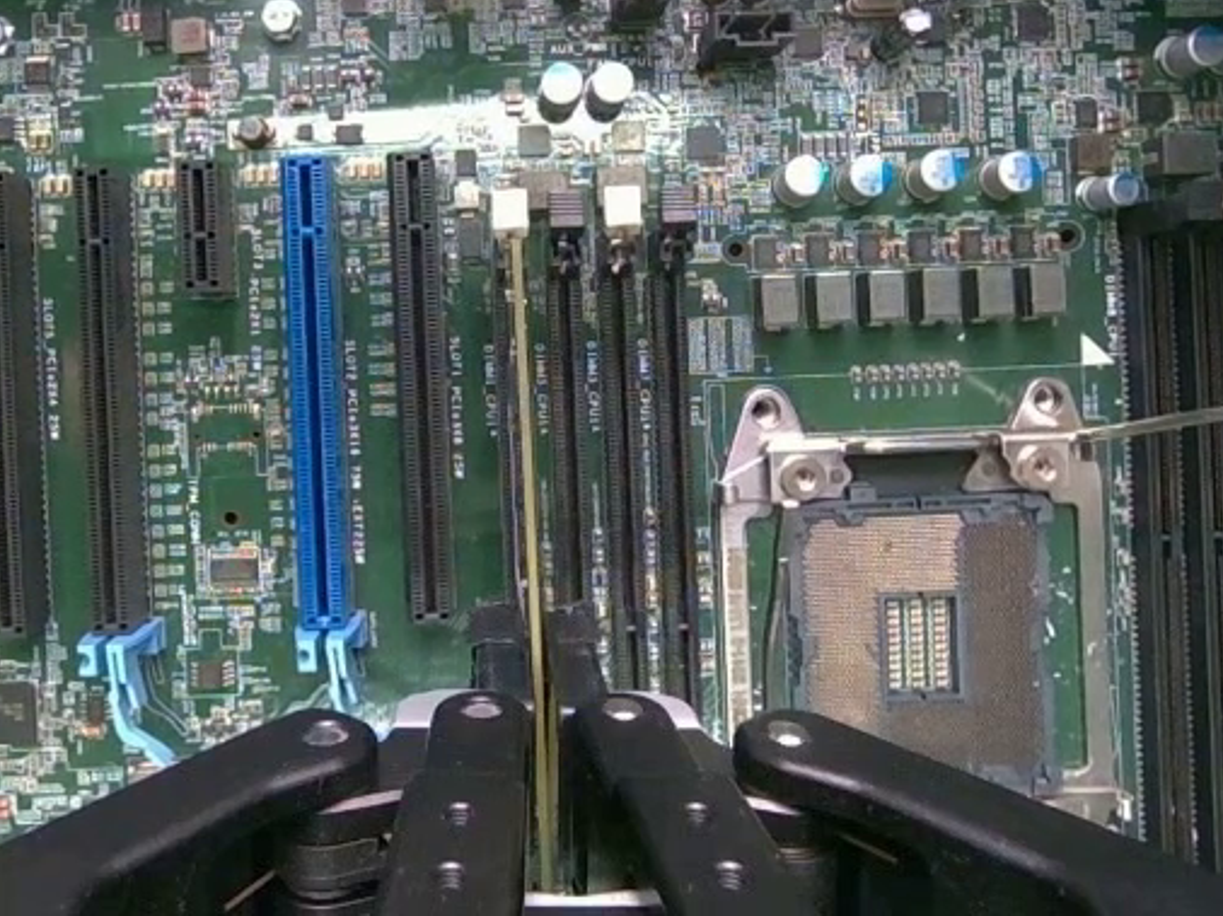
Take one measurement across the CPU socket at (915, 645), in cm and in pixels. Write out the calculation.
Actual span ≈ 5.1 cm
Edge pixels: (789, 648), (1043, 643)
Span in the image = sqrt((1043 - 789)^2 + (648 - 643)^2) = 254 px
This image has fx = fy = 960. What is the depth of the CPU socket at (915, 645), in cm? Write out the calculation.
Distance from the camera = focal length * actual span / span in the image = 960 * 5.1 / 254 = 19.3 cm
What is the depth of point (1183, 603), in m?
0.186
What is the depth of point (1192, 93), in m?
0.189
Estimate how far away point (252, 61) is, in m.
0.191
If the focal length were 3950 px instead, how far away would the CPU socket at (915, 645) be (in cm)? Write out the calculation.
Distance from the camera = focal length * actual span / span in the image = 3950 * 5.1 / 254 = 79.3 cm
